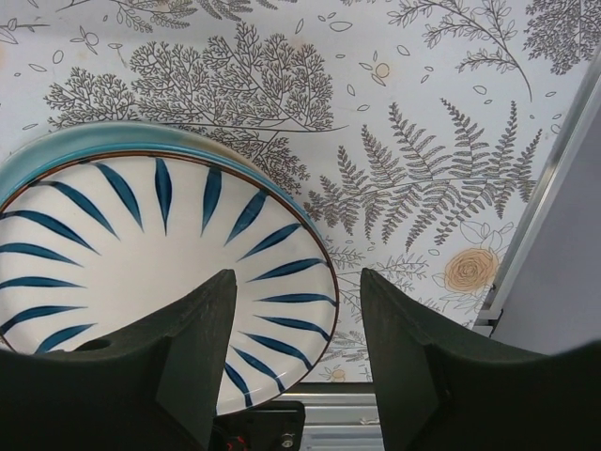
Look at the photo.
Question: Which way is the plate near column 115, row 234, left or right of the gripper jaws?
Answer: left

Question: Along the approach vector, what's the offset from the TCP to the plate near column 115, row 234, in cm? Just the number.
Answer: 5

